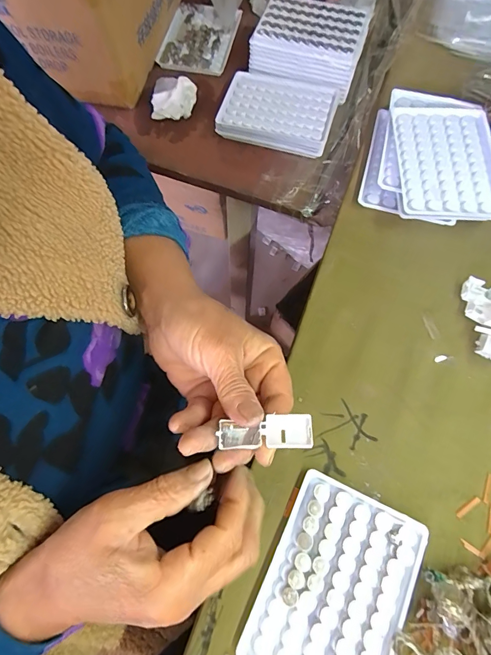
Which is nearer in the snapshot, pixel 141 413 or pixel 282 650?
pixel 282 650

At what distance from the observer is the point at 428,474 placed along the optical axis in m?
0.29

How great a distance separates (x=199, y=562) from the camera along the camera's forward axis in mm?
189

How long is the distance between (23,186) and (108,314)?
92 millimetres

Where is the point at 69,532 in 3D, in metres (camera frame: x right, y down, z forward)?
(-0.092, 0.107, 0.196)

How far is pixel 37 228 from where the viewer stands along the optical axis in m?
0.23

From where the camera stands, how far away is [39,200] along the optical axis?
237mm

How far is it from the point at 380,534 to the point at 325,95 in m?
0.46

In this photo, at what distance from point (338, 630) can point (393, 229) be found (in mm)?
328

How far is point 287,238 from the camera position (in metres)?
1.13

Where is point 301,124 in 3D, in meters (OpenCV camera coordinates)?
(0.064, -0.232, 0.435)

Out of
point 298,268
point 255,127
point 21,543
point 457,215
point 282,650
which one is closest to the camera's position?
point 21,543

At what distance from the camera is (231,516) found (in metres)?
0.21

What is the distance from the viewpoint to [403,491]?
286 mm

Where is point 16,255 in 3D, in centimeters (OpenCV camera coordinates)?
(-13.6, -4.3, 22.3)

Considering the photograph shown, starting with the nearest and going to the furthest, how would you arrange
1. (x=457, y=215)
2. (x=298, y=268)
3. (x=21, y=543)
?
(x=21, y=543), (x=457, y=215), (x=298, y=268)

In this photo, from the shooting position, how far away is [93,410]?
0.28m

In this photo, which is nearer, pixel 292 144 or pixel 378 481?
pixel 378 481

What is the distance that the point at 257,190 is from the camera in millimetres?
435

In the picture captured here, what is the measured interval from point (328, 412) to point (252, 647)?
16.7cm

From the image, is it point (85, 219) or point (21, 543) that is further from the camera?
point (85, 219)

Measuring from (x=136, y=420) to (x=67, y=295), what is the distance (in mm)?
172

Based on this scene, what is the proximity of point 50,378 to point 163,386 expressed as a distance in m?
0.16
